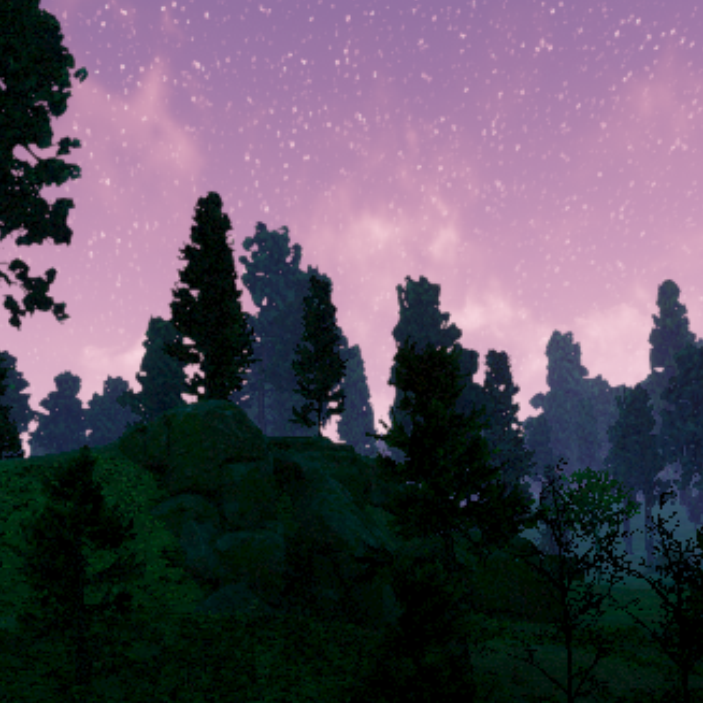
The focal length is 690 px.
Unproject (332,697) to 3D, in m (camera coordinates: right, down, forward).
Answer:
(-0.58, 10.13, 19.02)

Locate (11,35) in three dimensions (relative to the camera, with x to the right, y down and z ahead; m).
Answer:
(-23.75, -21.93, 59.15)

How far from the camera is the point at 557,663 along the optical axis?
25.8 metres

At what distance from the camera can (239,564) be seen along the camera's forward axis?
102ft

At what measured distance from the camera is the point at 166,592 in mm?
29940

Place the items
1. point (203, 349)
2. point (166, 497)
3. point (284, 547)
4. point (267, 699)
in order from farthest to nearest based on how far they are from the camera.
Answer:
1. point (203, 349)
2. point (166, 497)
3. point (284, 547)
4. point (267, 699)

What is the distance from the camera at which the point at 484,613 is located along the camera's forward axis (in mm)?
34733

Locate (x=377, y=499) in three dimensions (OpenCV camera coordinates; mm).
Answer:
(2066, 11387, 51009)

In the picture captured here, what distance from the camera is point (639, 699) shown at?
21.2 meters

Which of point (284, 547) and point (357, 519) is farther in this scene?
point (357, 519)

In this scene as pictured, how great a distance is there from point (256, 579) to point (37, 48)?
42142 mm

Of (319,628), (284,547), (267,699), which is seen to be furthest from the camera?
(284,547)

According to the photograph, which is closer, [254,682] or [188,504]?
[254,682]

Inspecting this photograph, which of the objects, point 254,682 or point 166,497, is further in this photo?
point 166,497

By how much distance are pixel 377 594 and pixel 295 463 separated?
10.4 metres

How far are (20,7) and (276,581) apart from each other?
161ft

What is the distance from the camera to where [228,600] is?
29.8m

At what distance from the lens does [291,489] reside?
39.4 metres

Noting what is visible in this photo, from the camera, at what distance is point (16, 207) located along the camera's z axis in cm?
5227

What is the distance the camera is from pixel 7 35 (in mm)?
59124

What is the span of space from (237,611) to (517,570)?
52.8 feet

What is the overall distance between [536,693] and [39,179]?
50201 mm

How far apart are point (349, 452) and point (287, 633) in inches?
1035
